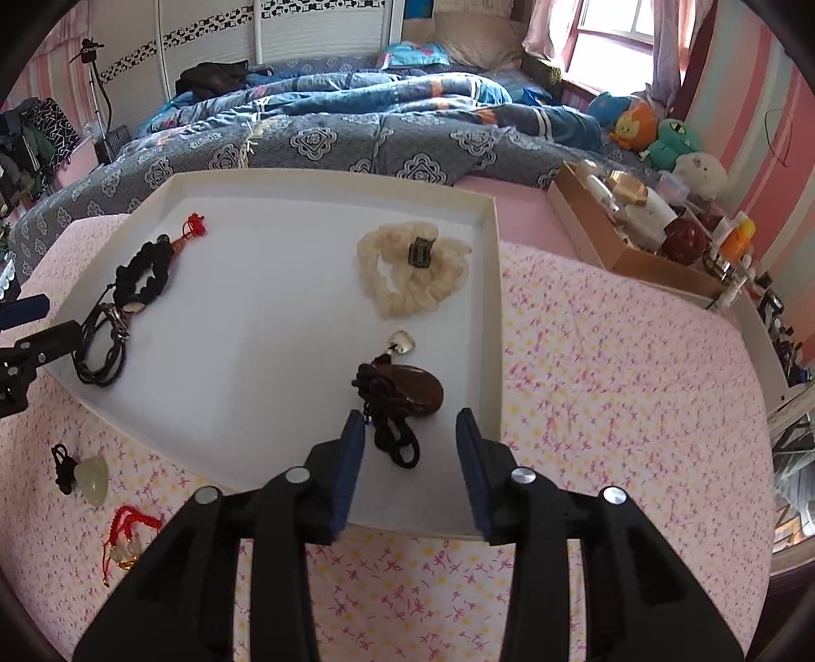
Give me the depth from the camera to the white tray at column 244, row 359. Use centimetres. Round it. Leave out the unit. 17
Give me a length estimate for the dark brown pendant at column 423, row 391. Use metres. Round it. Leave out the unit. 0.03
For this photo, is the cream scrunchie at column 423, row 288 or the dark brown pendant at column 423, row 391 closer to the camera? dark brown pendant
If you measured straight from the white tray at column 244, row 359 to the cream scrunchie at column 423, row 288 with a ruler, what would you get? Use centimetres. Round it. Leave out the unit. 12
